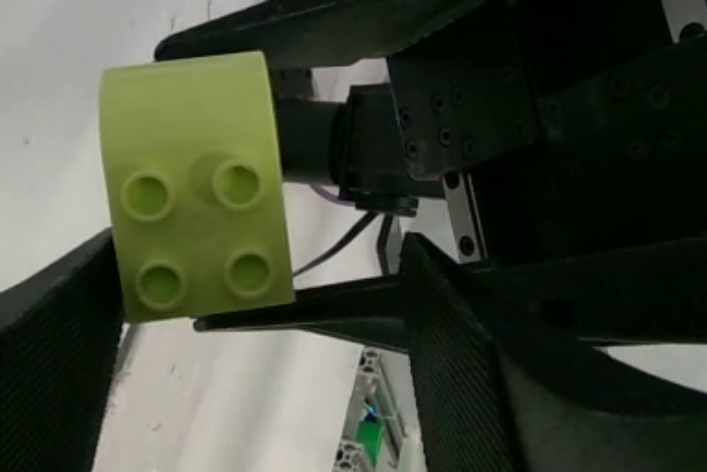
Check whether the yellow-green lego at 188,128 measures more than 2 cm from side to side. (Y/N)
Y
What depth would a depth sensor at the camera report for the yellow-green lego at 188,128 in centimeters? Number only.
12.7
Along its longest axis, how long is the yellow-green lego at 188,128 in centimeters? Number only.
4.5
